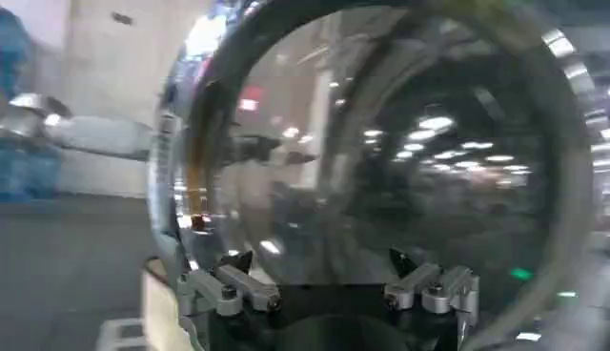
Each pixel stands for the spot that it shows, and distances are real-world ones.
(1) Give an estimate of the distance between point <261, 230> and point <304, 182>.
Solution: 0.054 meters.
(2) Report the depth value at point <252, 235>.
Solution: 0.264 meters.
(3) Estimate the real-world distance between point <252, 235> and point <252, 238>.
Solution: 0.003 meters.
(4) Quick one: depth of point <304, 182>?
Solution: 0.262 meters.
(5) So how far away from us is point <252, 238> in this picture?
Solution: 0.264 meters.
